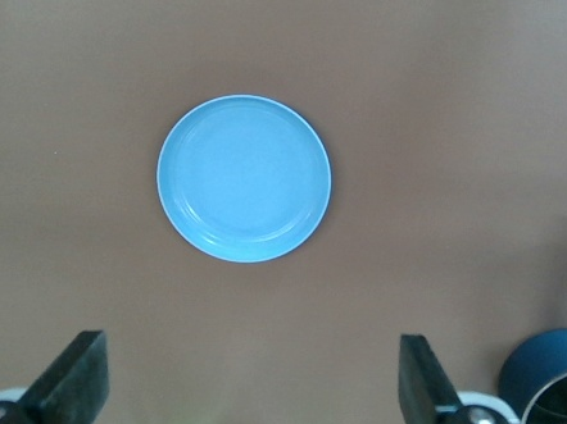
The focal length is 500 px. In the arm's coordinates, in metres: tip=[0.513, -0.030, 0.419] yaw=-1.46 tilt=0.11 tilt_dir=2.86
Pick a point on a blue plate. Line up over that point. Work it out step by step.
Blue plate: pixel (245, 178)
Going straight down, the gripper lands at: (291, 140)
Gap right in the image: about -0.055 m
Gap up in the image: about -0.045 m
Image right, in the arm's axes = (cos(yaw), sin(yaw)) = (cos(-1.46), sin(-1.46)) = (0.111, -0.994)
Image up, in the arm's axes = (-sin(yaw), cos(yaw)) = (0.994, 0.111)
Move = gap right * image right + gap up * image up = -0.055 * (0.111, -0.994) + (-0.045) * (0.994, 0.111) = (-0.051, 0.050) m
Target = tip + move = (0.513, -0.030) + (-0.051, 0.050) = (0.462, 0.020) m
Distance to move = sqrt((-0.051)^2 + 0.050^2) = 0.071 m
Lined up before the move (within 0.02 m)? 0.071 >= 0.02, so no
